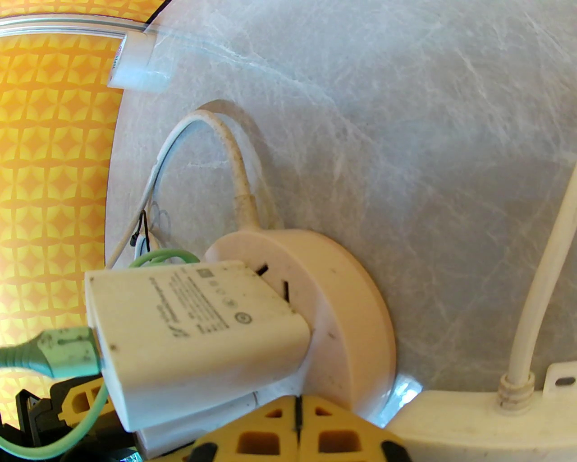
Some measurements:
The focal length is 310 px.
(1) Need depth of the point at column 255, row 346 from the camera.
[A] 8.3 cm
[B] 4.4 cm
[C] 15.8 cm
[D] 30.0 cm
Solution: [A] 8.3 cm
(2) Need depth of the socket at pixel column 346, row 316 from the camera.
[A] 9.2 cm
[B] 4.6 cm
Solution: [A] 9.2 cm
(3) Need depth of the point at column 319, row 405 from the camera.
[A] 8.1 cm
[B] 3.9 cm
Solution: [A] 8.1 cm
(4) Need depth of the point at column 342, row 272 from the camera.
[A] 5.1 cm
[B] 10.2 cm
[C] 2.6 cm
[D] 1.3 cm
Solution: [B] 10.2 cm
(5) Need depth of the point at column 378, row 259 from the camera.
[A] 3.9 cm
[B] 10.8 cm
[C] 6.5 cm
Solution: [B] 10.8 cm
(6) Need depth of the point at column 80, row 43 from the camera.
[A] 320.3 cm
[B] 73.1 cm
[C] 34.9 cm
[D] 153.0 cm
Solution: [C] 34.9 cm
